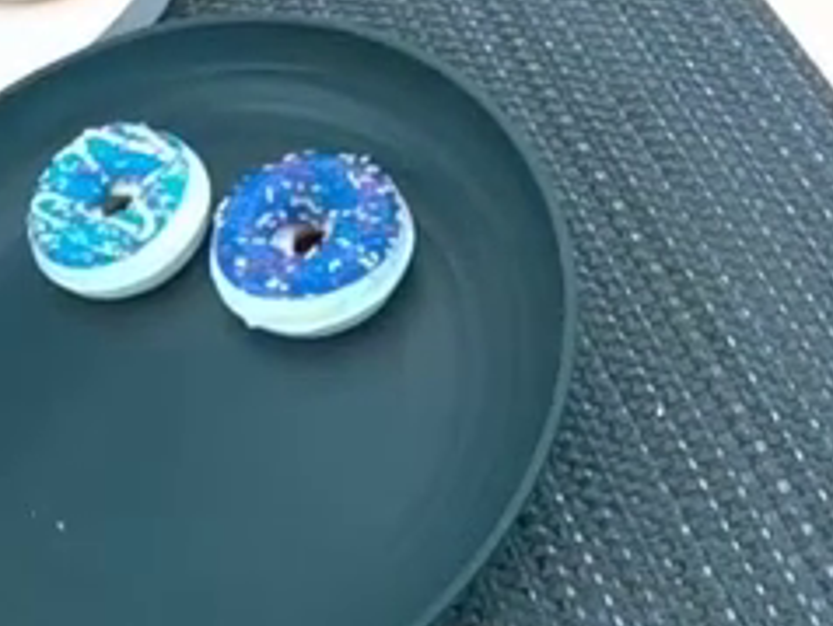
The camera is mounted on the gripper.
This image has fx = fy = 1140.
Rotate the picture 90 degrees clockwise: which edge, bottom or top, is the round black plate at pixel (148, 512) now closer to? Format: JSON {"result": "top"}
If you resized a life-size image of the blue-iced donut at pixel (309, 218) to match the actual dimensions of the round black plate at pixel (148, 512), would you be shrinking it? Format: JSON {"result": "no"}
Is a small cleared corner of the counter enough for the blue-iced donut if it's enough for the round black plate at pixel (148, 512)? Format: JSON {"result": "yes"}
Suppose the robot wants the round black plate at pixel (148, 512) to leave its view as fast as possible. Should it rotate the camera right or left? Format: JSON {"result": "right"}
